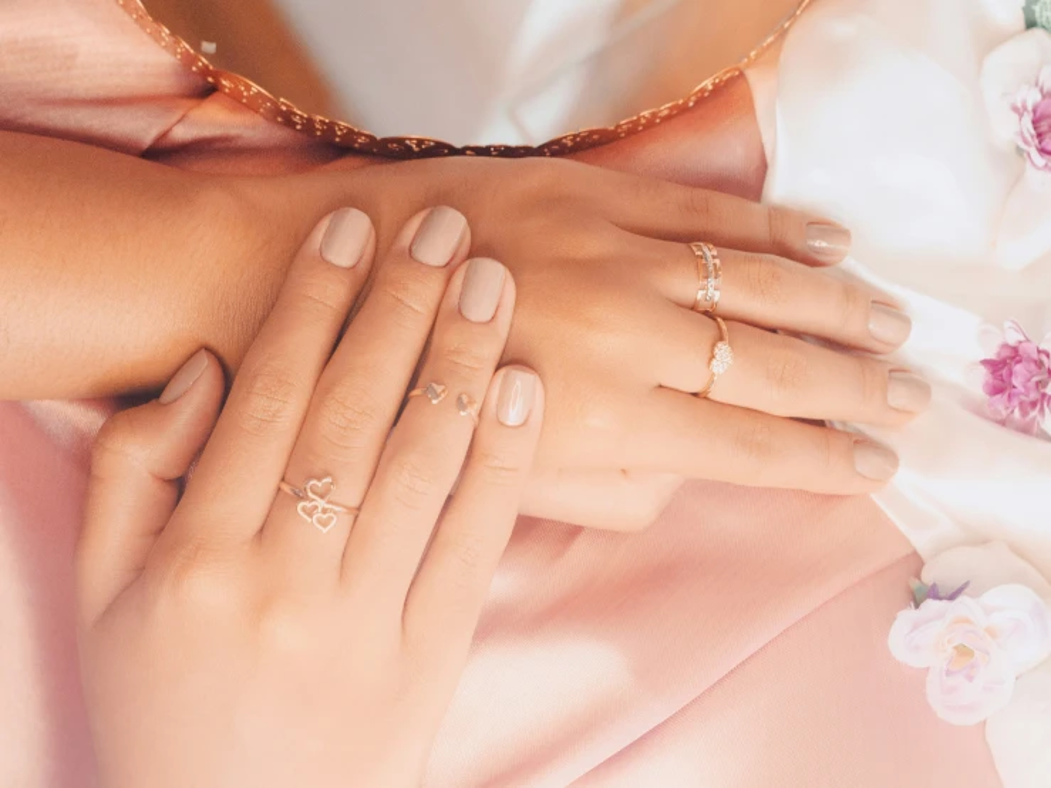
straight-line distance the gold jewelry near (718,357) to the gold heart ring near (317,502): 99 millimetres.
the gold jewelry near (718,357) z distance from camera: 324 millimetres.
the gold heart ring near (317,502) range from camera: 299 millimetres.
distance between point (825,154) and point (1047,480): 94 millimetres.
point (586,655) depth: 341 millimetres.
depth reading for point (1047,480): 328 millimetres.
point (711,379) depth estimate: 327 millimetres.
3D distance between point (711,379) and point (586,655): 75 millimetres.
